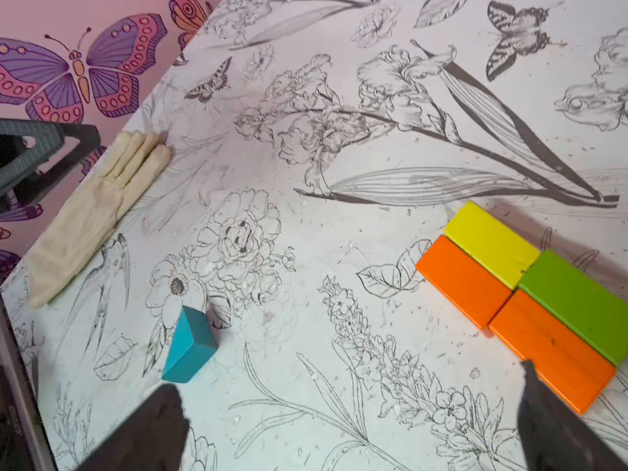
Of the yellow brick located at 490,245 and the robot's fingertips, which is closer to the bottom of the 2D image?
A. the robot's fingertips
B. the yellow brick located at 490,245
A.
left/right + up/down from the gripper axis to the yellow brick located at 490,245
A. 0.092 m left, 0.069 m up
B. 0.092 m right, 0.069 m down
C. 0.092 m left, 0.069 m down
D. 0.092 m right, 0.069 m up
B.
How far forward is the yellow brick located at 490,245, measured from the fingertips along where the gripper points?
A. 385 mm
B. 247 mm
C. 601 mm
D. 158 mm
D.
